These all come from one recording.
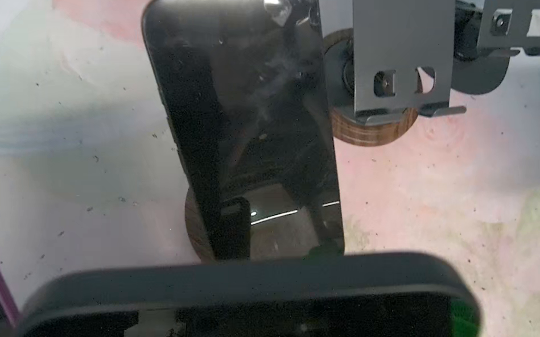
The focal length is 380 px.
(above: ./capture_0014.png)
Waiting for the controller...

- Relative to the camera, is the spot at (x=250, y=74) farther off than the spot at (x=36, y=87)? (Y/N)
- N
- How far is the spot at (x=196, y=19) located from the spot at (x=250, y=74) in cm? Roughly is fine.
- Best guess: 3cm.
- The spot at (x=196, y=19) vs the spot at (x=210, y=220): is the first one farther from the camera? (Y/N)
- N
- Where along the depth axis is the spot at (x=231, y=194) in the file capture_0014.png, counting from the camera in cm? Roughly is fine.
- 18cm or so.
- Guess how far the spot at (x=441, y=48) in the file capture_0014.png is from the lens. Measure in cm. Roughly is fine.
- Estimated at 25cm.
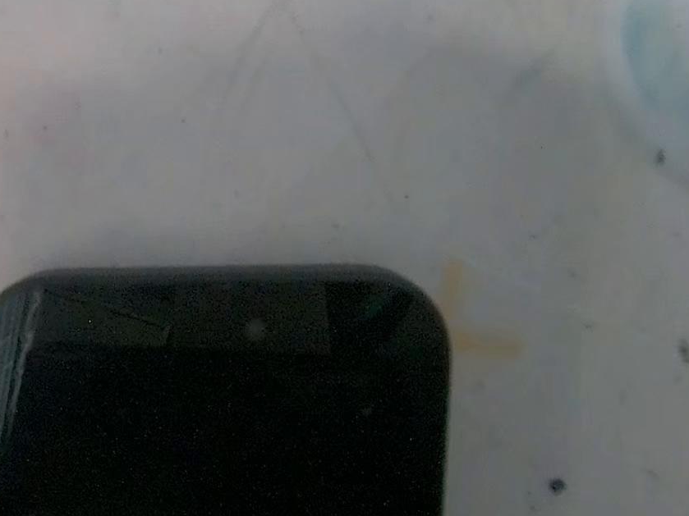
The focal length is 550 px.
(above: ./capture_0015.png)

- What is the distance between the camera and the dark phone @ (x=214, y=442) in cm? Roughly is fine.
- Approximately 9cm.
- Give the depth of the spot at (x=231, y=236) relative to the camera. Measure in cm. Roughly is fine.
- That's 9cm.
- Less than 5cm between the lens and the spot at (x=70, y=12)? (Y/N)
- N
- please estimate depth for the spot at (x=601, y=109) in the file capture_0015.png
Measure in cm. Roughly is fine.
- It's roughly 10cm from the lens.
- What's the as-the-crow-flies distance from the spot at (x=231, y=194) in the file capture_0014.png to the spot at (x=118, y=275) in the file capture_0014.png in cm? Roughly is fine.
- The distance is about 12cm.
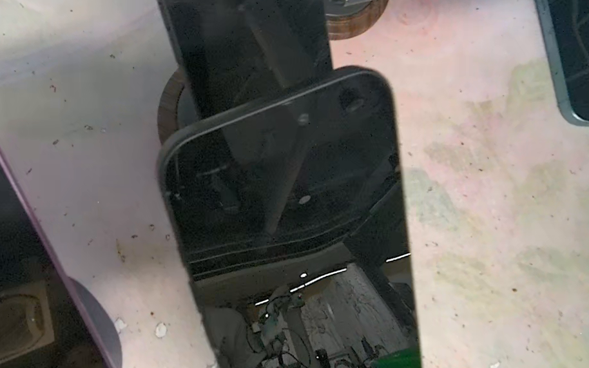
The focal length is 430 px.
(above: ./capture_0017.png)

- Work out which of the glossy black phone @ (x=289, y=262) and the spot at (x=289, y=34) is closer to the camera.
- Going with the glossy black phone @ (x=289, y=262).
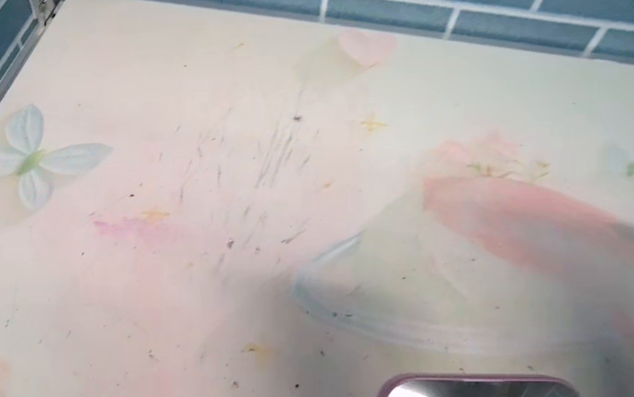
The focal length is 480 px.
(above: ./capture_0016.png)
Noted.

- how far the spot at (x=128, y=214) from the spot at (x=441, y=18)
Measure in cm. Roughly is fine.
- roughly 37cm
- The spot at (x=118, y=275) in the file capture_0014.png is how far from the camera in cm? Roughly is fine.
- Depth: 6cm.
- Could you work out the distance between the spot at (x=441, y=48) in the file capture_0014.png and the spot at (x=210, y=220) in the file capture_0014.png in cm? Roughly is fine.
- Around 18cm.
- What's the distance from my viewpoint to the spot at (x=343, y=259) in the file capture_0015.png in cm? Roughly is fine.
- I'd estimate 9cm.
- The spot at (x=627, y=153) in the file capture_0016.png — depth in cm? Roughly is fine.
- Close to 47cm.
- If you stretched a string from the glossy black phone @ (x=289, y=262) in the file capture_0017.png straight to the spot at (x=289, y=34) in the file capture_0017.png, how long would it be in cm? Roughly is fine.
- Approximately 10cm.
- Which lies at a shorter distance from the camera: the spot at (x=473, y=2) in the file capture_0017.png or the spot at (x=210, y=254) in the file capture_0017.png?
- The spot at (x=210, y=254) in the file capture_0017.png.
